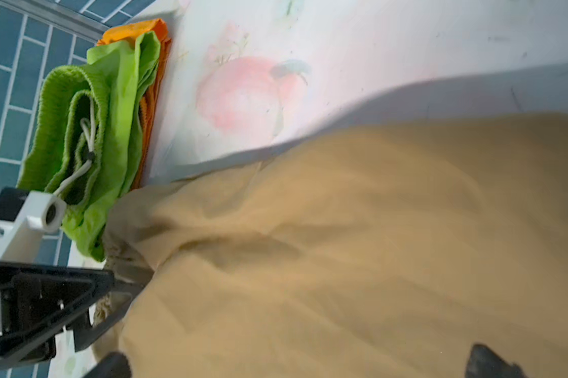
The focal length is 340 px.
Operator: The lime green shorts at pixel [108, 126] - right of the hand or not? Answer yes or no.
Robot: no
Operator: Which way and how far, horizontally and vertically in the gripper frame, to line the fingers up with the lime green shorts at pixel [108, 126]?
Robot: left by 231 mm, down by 67 mm
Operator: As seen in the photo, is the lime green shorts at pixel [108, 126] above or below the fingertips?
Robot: above
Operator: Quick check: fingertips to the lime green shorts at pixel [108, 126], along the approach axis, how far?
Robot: around 355 mm
